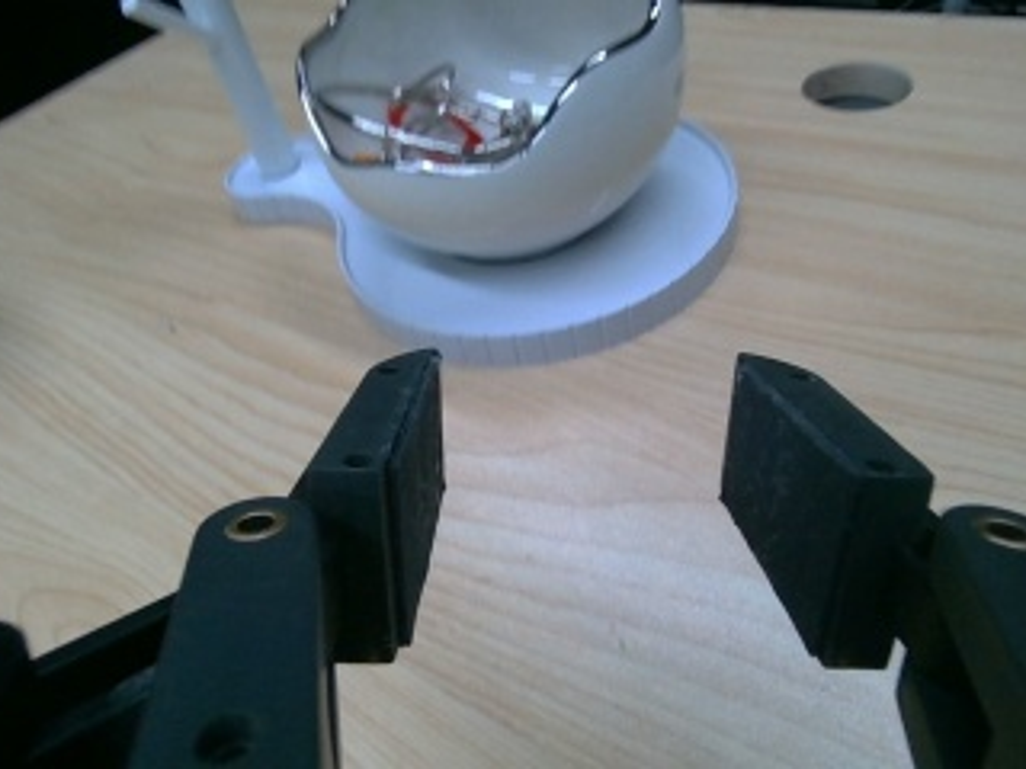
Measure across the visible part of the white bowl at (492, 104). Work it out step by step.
True span ≈ 12.1 cm
Opposite edges: (315, 129), (671, 129)
Span in the image = 671 − 315 = 356 px
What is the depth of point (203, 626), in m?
0.055
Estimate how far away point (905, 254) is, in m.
0.255
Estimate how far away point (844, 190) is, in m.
0.286
